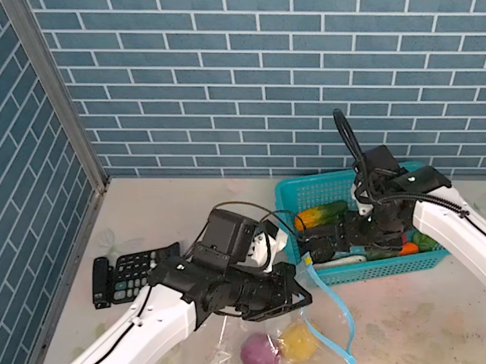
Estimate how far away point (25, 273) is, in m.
0.958
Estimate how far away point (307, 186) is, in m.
1.103
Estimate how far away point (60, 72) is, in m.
1.035
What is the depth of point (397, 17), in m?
0.948
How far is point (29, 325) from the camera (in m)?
0.977
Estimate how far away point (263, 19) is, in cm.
95.0
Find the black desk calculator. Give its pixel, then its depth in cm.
(128, 267), 104.8 cm
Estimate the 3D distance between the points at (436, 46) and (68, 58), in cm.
74.5
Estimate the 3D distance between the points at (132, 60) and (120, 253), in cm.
40.9
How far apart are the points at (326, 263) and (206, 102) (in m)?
0.445
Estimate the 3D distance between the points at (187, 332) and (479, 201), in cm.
85.4
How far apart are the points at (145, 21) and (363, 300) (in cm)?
69.8
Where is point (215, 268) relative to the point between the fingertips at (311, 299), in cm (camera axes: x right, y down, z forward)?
-12.0, -6.6, -16.1
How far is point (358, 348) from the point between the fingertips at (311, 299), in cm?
21.8
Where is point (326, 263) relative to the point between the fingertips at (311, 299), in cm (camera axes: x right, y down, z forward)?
2.9, -4.0, 22.3
